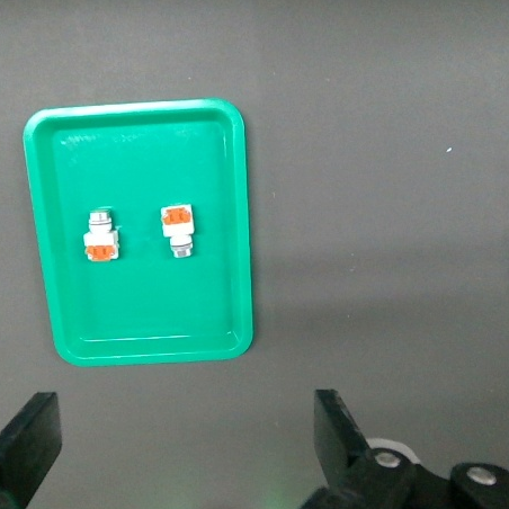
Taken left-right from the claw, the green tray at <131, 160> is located 9.7 centimetres left.
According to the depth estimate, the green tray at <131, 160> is 54.8 centimetres from the camera.
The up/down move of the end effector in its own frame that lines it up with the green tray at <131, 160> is 14.7 centimetres up.
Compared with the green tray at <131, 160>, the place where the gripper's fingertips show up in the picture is lower.
